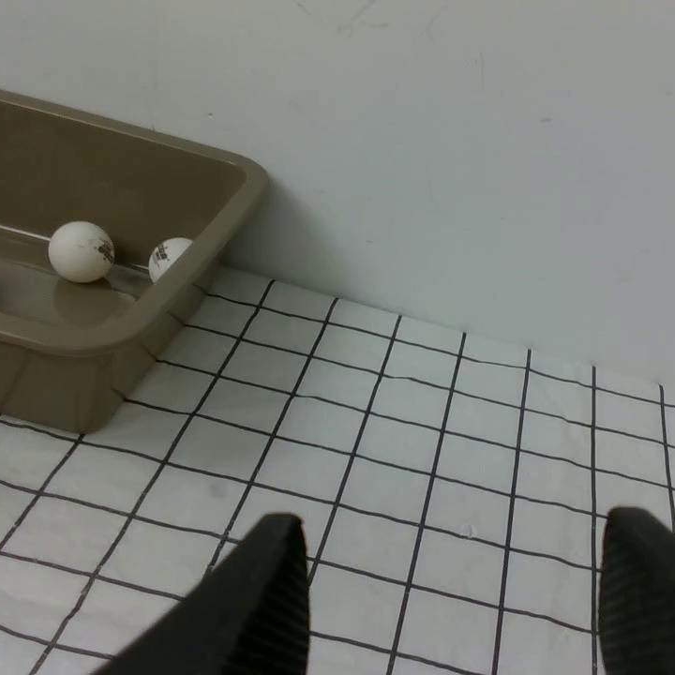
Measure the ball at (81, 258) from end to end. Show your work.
Actual size ≈ 3.9 cm
Edge pixels: (81, 221), (81, 282)
Size in the image = 282 - 221 = 61 px
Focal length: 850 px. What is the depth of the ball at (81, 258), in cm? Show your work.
Depth = focal length · actual size / size in the image = 850 · 3.9 / 61 = 54.3 cm
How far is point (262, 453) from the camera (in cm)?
47.9
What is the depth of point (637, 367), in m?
0.60
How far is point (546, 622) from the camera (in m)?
0.42
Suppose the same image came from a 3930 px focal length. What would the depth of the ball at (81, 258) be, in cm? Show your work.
Depth = focal length · actual size / size in the image = 3930 · 3.9 / 61 = 251.3 cm
